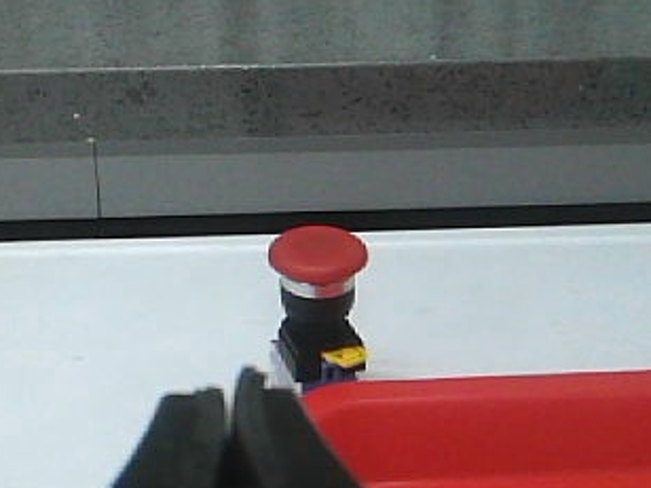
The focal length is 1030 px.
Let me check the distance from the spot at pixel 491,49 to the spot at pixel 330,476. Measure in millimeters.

480 millimeters.

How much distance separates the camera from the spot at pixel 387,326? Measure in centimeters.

49.5 centimeters.

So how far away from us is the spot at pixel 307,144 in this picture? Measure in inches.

21.9 inches.

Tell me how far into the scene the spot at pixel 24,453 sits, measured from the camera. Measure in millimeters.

400 millimeters.

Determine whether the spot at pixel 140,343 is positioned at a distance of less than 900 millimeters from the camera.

Yep.

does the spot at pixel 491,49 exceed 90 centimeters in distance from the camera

Nope.

